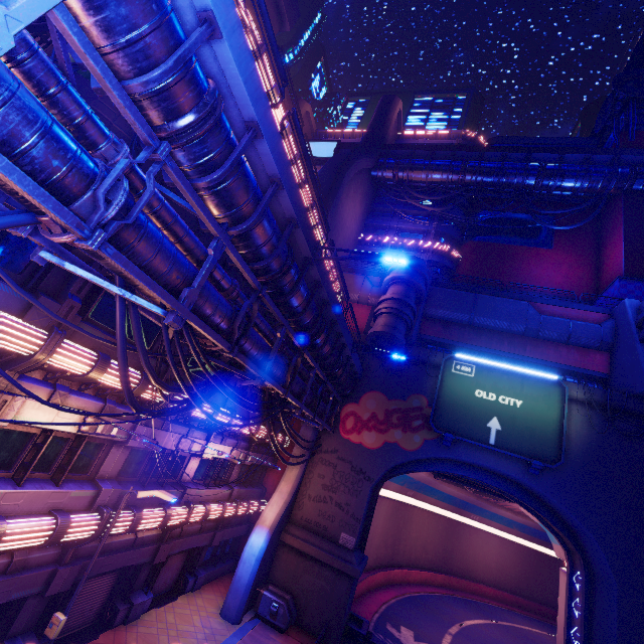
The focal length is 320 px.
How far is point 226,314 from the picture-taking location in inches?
372

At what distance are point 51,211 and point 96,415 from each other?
4398 millimetres

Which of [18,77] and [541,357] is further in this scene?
[541,357]

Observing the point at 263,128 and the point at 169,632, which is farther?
the point at 169,632

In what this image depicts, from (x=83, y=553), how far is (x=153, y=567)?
5067 millimetres

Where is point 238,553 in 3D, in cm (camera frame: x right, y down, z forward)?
(-595, 1661, 2306)

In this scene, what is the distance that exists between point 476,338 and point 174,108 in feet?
85.1

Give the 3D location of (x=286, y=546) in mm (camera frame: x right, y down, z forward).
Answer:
(-2271, 14296, 20469)

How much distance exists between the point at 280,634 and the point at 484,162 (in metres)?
46.1

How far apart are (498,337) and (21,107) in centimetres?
2849

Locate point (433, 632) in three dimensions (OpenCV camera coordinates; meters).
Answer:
(8.83, 24.64, 25.56)

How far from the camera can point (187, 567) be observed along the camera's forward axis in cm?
1789

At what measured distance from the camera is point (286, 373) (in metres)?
14.0

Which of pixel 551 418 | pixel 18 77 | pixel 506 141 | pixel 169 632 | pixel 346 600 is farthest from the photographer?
pixel 506 141

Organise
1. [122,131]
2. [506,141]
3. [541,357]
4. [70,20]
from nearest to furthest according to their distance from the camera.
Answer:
[70,20] < [122,131] < [541,357] < [506,141]

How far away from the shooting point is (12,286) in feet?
18.4

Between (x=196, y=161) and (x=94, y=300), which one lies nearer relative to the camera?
(x=196, y=161)

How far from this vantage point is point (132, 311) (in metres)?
7.65

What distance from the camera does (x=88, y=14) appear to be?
15.3ft

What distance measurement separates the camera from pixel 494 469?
67.4ft

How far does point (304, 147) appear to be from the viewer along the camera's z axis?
32.1 ft

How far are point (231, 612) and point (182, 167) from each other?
20828 millimetres

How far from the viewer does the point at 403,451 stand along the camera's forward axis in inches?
860
